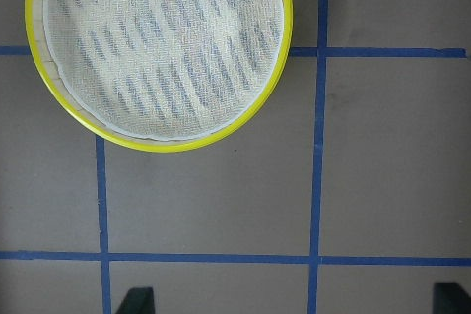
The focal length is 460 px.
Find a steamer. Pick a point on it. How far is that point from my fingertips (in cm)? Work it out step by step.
Where the fingertips would meet: at (289, 290), depth ≈ 16.0 cm
Steamer: at (161, 19), depth ≈ 40.5 cm
Ahead = object depth - fingertip depth = 40.5 - 16.0 = 24.5 cm
Right of the fingertips ≈ -9.6 cm
Down from the fingertips ≈ -15.2 cm
Total distance = √(ahead² + right² + down²) = √(24.5² + (-9.6)² + (-15.2)²) = 30.4 cm
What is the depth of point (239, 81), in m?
0.408
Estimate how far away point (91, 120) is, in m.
0.389
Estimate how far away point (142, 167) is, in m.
0.515
